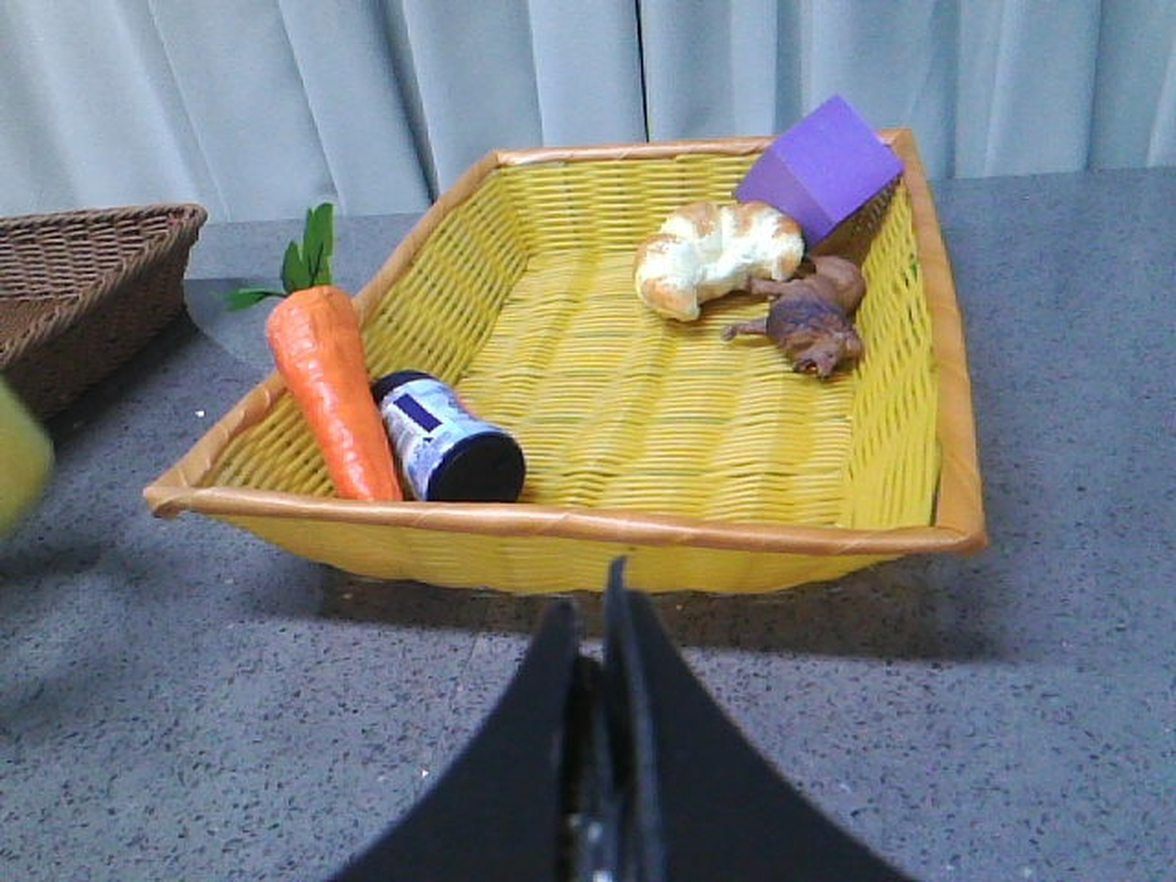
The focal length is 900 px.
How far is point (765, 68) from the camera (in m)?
0.690
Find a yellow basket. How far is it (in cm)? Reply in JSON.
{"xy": [708, 463], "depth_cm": 41.3}
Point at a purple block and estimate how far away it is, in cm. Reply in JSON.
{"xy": [831, 164], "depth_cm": 50.9}
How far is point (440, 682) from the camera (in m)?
0.329
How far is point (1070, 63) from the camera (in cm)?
65.2
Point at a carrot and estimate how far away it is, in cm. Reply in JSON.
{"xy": [313, 329], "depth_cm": 39.2}
